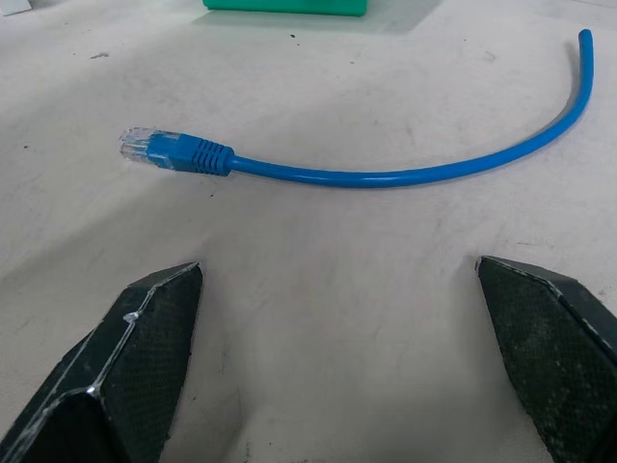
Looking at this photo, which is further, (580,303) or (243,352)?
(243,352)

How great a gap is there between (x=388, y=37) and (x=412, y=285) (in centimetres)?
14.7

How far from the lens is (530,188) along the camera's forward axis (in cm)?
11.8

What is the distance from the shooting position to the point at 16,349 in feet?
0.311

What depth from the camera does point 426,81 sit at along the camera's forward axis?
0.161 meters

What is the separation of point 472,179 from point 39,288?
0.440ft

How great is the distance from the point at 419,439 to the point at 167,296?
60mm

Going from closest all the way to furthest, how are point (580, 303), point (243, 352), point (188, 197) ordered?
point (580, 303) < point (243, 352) < point (188, 197)

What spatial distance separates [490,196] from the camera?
11.7 cm

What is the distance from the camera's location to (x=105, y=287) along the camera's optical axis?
0.347 ft

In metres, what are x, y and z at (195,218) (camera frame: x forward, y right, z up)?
(0.119, -0.034, 0.004)

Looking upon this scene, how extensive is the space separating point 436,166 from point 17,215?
0.141m

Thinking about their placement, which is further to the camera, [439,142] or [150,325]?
[439,142]

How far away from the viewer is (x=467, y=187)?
119 mm

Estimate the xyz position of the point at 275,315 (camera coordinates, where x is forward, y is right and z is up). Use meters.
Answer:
(0.097, -0.007, -0.022)

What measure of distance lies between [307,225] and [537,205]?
2.75 inches

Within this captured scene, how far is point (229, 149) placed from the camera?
127mm

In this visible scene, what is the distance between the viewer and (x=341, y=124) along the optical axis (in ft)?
0.470

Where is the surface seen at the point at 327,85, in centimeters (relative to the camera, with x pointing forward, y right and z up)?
(16.4, 1.0, 6.3)

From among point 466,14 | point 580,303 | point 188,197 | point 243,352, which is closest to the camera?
point 580,303

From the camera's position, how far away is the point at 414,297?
0.322 feet

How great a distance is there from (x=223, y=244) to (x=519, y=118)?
117mm
